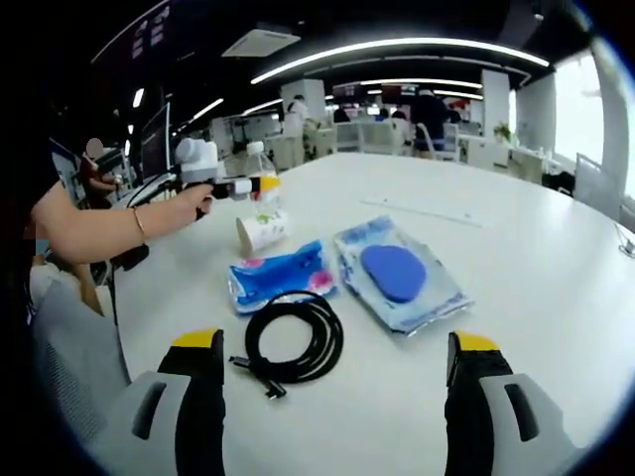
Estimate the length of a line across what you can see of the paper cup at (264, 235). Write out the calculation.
True span ≈ 5.1 cm
Edges: (261, 216), (266, 246)
Span in the image = √((266 - 261)² + (246 - 216)²) = 30 px
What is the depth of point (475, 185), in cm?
53.8
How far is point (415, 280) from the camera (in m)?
0.24
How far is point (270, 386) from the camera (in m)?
0.15
